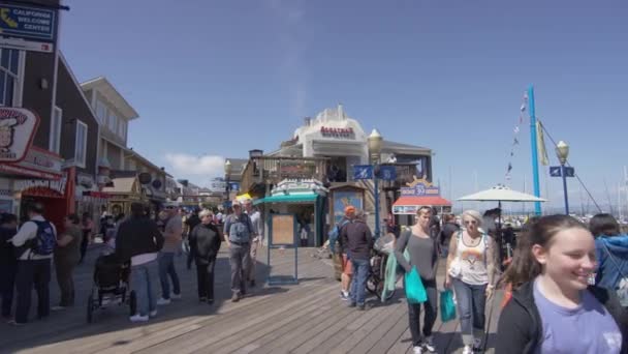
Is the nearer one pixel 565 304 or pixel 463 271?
pixel 565 304

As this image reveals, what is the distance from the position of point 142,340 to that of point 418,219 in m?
3.70

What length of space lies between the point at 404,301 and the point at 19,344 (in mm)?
5620

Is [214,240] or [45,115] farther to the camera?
[45,115]

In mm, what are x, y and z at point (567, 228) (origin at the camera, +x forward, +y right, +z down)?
(1604, 1049, 212)

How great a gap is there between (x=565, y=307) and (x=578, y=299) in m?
0.08

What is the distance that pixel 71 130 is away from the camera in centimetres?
1511

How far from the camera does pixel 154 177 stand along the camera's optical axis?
33531 mm

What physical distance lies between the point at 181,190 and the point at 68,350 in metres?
46.1

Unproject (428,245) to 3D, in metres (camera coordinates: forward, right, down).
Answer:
(4.27, 1.26, 0.76)

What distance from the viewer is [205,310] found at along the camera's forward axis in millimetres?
6363

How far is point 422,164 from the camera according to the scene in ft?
87.7

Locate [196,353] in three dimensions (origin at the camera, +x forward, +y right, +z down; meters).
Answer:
(4.36, -1.32, 1.98)

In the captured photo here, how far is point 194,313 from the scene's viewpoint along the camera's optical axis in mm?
6164

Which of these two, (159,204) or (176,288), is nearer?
(176,288)

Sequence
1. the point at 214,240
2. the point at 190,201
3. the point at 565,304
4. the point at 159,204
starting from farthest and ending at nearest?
1. the point at 190,201
2. the point at 159,204
3. the point at 214,240
4. the point at 565,304

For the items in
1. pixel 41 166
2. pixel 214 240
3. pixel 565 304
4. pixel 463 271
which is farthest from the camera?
pixel 41 166

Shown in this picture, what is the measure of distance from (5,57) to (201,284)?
8.07 metres

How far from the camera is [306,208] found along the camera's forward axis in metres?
17.5

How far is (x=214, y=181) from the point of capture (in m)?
56.9

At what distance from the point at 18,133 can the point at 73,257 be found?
2740mm

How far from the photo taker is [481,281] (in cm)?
402

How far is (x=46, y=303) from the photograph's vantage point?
5.84 m
